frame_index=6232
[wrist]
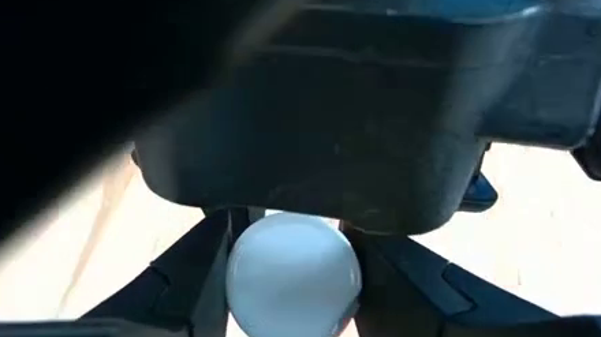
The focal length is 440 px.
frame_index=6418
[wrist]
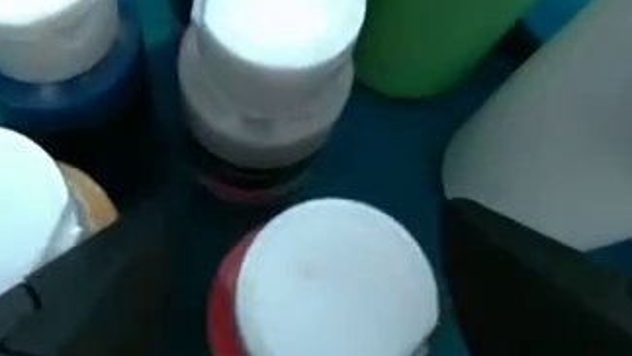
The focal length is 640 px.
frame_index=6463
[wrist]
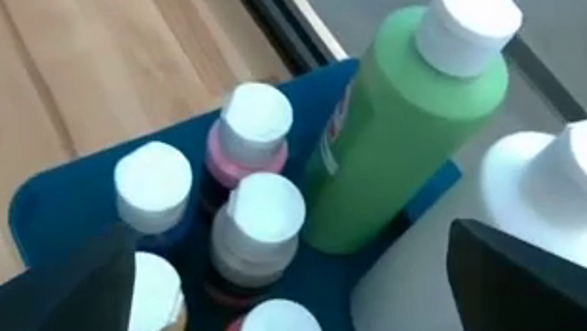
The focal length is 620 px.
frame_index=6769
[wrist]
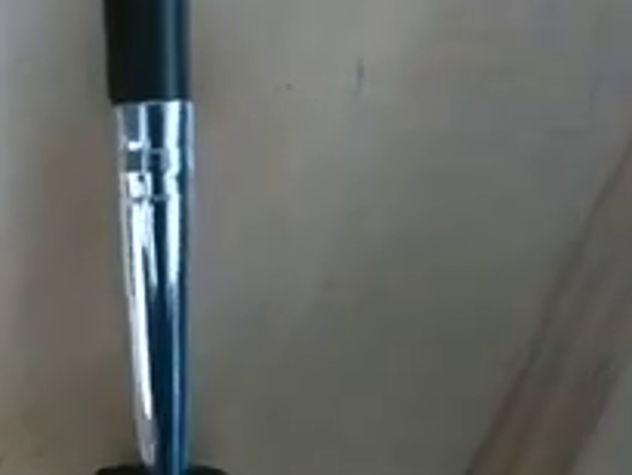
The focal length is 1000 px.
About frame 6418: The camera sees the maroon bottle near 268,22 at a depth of 9 cm.
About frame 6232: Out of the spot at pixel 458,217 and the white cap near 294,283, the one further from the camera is the spot at pixel 458,217.
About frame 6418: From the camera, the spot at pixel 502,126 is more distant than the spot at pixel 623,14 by 5 cm.
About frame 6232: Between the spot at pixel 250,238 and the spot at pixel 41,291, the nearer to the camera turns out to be the spot at pixel 250,238.
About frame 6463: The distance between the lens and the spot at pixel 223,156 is 25 cm.
